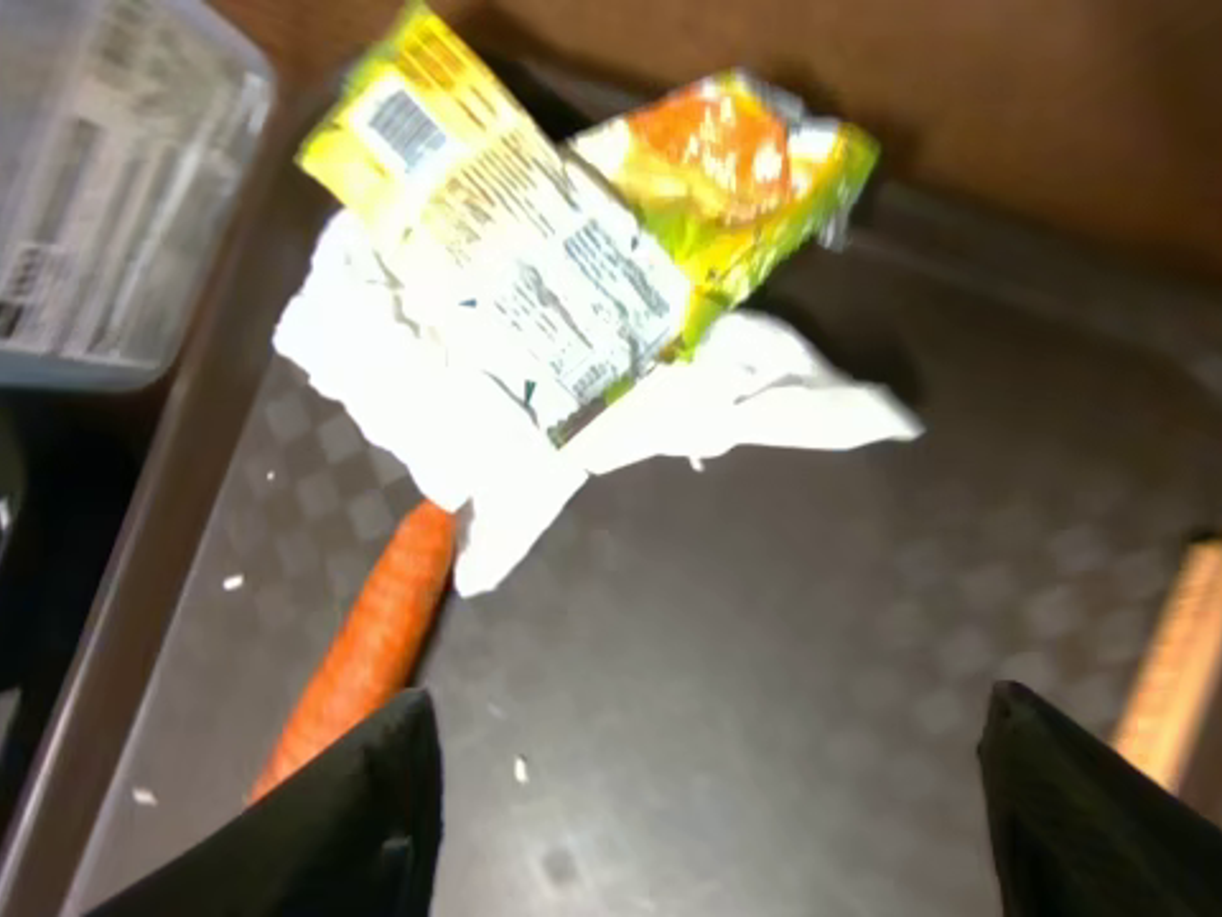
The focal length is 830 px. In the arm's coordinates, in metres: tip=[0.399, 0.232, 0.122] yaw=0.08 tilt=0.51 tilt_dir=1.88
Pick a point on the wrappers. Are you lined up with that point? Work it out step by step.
Wrappers: pixel (553, 217)
Where the gripper would land: (786, 615)
Offset right in the picture ≈ -0.056 m
Offset up in the picture ≈ 0.101 m
Picture right, in the arm's axes = (cos(yaw), sin(yaw)) = (cos(0.08), sin(0.08)) = (0.997, 0.080)
Picture up, in the arm's axes = (-sin(yaw), cos(yaw)) = (-0.080, 0.997)
Move = offset right · picture right + offset up · picture up = -0.056 · (0.997, 0.080) + 0.101 · (-0.080, 0.997) = (-0.064, 0.096) m
Target = tip + move = (0.399, 0.232) + (-0.064, 0.096) = (0.335, 0.328) m
Length of the move = √((-0.064)² + 0.096²) = 0.115 m
Lined up (within 0.02 m)? 0.115 ≥ 0.02, so no
